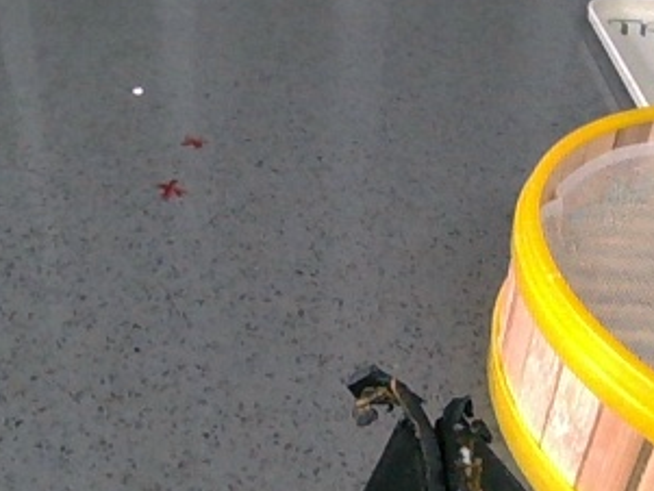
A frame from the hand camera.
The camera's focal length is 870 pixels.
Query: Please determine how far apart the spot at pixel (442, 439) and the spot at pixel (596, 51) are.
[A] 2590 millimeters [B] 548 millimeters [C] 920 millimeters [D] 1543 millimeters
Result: [B] 548 millimeters
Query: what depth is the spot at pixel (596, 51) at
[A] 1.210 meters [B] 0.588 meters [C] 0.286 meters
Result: [B] 0.588 meters
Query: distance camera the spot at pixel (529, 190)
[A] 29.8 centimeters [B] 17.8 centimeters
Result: [A] 29.8 centimeters
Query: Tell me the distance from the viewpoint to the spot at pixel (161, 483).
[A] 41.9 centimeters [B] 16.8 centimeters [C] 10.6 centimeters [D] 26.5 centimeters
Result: [D] 26.5 centimeters
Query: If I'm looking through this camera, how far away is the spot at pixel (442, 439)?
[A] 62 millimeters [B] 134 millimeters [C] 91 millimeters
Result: [C] 91 millimeters
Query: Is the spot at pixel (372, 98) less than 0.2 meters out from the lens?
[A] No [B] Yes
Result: [A] No
